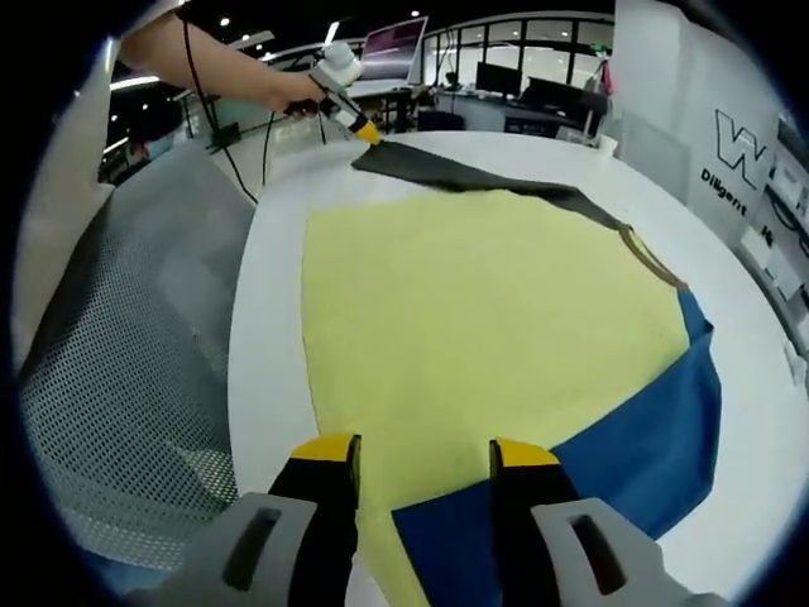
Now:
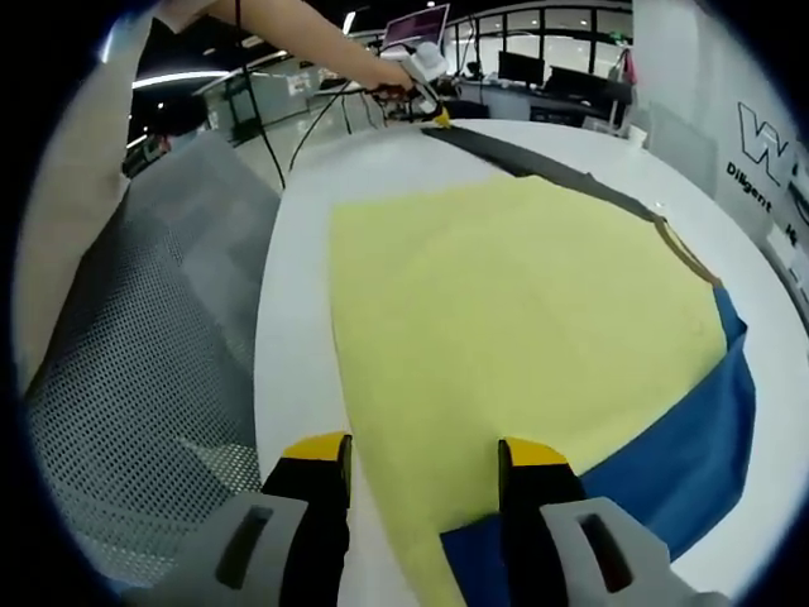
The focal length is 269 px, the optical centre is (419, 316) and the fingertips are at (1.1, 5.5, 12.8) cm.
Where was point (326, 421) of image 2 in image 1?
[298, 425]
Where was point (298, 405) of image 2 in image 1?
[272, 407]
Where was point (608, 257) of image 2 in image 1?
[569, 263]
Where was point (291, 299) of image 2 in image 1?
[264, 305]
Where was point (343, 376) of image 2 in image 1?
[313, 379]
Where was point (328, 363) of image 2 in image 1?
[298, 367]
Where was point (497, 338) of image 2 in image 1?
[457, 338]
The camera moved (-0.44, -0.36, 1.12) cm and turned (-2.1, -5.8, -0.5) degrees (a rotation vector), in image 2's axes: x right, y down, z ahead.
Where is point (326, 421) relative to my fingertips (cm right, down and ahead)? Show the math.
Same point in image 1: (298, 425)
Lens distortion: too large to triangulate
Depth ≈ 13.8 cm
Right of the camera ≈ -5.3 cm
Down from the camera ≈ 6.0 cm
Offset = (right, down, depth) - fingertips = (-5.3, 6.0, 13.8) - (1.1, 5.5, 12.8) = (-6.4, 0.5, 1.0) cm
Between the fingers? no
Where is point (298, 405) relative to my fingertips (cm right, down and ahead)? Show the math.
Same point in image 1: (272, 407)
Lens distortion: too large to triangulate
Depth ≈ 14.4 cm
Right of the camera ≈ -7.3 cm
Down from the camera ≈ 5.3 cm
Offset = (right, down, depth) - fingertips = (-7.3, 5.3, 14.4) - (1.1, 5.5, 12.8) = (-8.4, -0.2, 1.6) cm
Between the fingers? no
